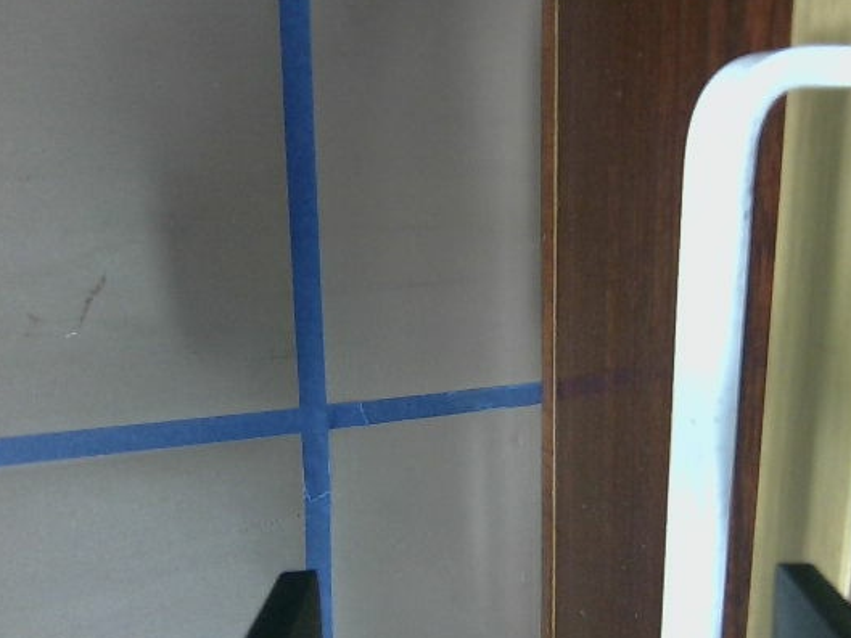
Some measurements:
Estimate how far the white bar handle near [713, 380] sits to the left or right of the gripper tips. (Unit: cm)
3.3cm right
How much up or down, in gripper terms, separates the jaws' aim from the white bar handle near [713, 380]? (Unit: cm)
4.6cm up
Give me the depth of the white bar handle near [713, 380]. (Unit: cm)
14.8cm
